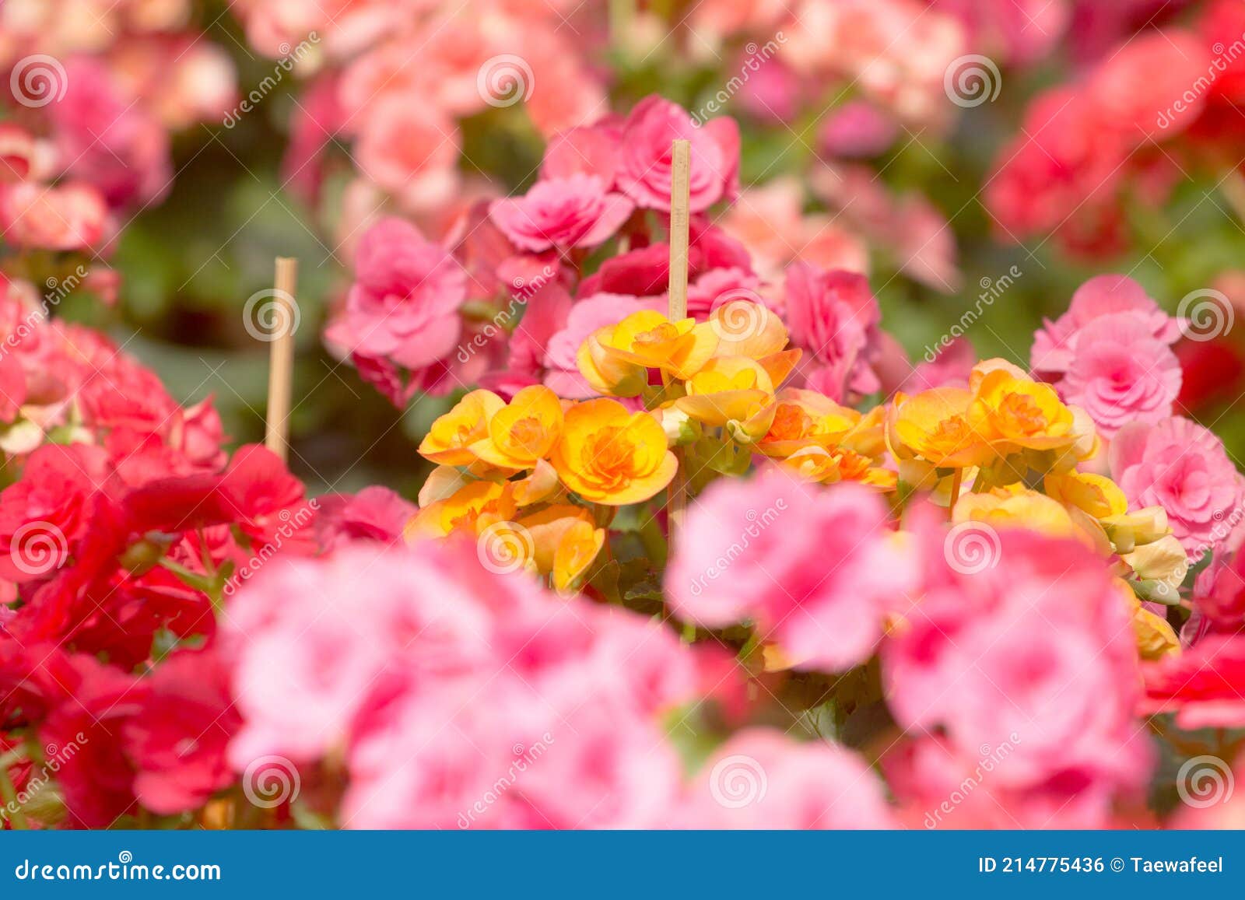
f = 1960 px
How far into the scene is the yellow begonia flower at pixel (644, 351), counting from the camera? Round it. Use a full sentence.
From where the picture was taken, the yellow begonia flower at pixel (644, 351) is about 76 cm away.
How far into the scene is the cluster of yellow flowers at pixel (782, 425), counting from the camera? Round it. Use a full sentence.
From where the picture was taken, the cluster of yellow flowers at pixel (782, 425) is about 79 cm away.
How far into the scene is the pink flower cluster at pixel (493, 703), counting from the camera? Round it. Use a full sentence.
From where the picture was taken, the pink flower cluster at pixel (493, 703) is about 63 cm away.
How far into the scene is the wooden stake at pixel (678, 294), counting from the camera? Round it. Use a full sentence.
From where the picture was taken, the wooden stake at pixel (678, 294) is about 78 cm away.
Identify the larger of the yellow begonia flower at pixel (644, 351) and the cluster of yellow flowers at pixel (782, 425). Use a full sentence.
Of the yellow begonia flower at pixel (644, 351) and the cluster of yellow flowers at pixel (782, 425), the bigger one in real life is the cluster of yellow flowers.
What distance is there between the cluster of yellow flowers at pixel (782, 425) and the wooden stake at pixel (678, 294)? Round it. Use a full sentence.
Between the cluster of yellow flowers at pixel (782, 425) and the wooden stake at pixel (678, 294), the distance is 7 cm.
